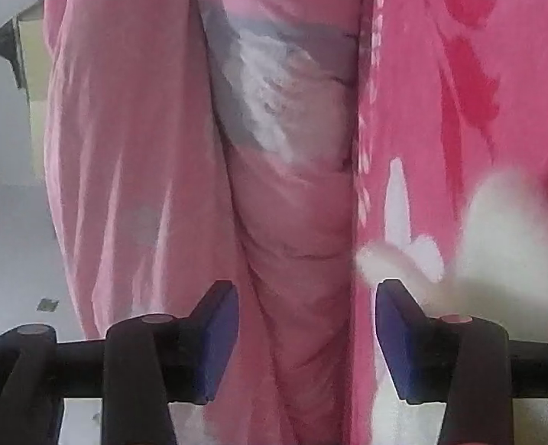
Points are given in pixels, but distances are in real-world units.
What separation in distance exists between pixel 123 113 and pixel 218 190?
12.3 centimetres

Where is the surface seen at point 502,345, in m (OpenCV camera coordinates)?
(0.037, 0.021, 0.087)

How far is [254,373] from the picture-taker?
63.6cm

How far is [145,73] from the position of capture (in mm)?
528

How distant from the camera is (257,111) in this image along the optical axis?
52.9cm

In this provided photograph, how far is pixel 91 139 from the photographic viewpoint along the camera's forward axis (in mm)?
530

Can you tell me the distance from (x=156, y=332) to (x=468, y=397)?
2.08 inches

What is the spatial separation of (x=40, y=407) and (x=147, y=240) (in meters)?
0.499

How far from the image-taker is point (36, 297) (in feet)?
7.673

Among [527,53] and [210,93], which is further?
[210,93]

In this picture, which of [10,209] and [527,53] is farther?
[10,209]

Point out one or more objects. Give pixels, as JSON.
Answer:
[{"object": "white fleecy garment", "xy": [526, 254]}]

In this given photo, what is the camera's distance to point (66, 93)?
1.703 ft

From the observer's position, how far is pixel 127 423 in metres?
0.068

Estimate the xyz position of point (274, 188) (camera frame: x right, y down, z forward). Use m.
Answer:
(0.000, -0.034, 0.564)

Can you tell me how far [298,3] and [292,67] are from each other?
0.058 m

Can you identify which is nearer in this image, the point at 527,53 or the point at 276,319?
the point at 527,53

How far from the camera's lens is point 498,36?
0.197 m
